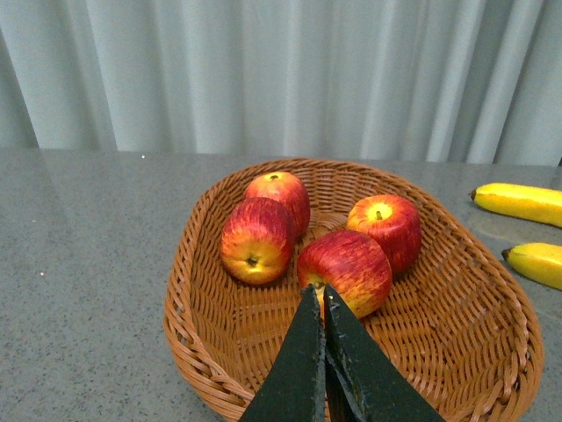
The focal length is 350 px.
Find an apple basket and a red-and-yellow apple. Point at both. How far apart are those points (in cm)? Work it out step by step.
Apple basket: at (455, 325), depth ≈ 25.6 cm
Red-and-yellow apple: at (258, 230), depth ≈ 28.0 cm
Gap in the image plane ≈ 16.1 cm
Depth gap = 28.0 - 25.6 = 2.4 cm
Straight-line distance = √(gap in the image plane² + depth gap²) = √(16.1² + 2.4²) = 16.3 cm
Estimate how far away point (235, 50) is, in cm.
57.7
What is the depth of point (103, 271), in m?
0.343
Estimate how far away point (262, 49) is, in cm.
57.8
